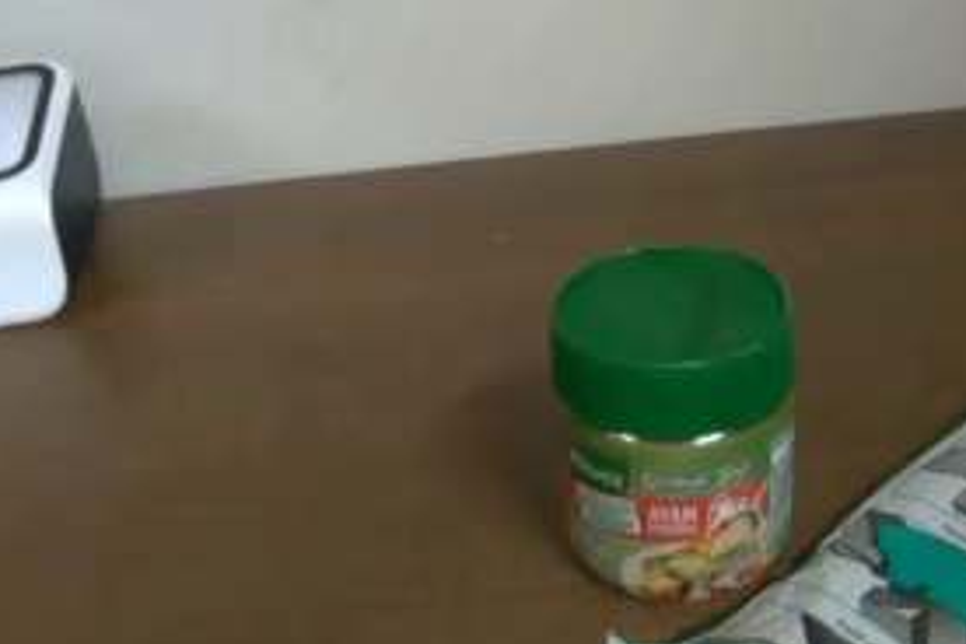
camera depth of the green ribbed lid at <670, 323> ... 29.9 centimeters.
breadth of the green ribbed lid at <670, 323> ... 6.1 centimeters.
